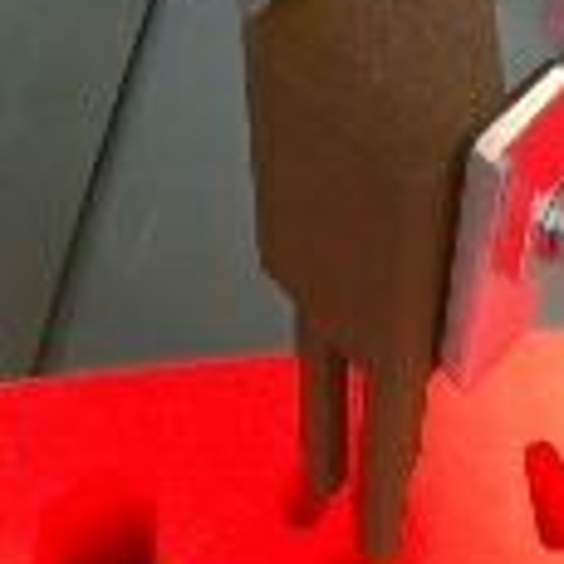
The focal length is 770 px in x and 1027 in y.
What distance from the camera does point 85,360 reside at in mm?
303

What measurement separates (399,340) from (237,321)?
0.183 m

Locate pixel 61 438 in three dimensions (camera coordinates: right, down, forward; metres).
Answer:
(-0.064, 0.035, 0.228)

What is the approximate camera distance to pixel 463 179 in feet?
0.373

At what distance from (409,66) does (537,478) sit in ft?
0.448

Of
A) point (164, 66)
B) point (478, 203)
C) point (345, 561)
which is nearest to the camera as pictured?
point (478, 203)

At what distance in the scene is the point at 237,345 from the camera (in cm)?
30.2

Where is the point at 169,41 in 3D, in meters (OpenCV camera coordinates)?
(-0.055, -0.088, 0.396)

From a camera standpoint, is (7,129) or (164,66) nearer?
(7,129)

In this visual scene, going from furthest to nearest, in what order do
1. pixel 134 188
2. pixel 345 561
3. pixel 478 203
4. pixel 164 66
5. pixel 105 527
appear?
pixel 164 66, pixel 134 188, pixel 105 527, pixel 345 561, pixel 478 203

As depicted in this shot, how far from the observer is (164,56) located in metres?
0.390

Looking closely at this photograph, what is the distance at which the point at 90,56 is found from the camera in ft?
1.180

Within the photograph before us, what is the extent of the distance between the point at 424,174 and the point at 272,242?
4.0cm

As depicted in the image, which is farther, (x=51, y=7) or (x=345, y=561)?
(x=51, y=7)

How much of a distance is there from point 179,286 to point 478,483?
0.492ft

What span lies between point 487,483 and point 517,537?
0.047 ft

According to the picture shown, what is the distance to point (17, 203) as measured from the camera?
31.0 cm

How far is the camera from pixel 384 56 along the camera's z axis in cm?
12.3

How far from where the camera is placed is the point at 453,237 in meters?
0.119

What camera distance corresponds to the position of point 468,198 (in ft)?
0.371

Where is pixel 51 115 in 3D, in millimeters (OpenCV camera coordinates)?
(-95, -51, 334)

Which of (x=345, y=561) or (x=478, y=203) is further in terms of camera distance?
(x=345, y=561)

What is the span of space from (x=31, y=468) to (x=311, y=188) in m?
0.133
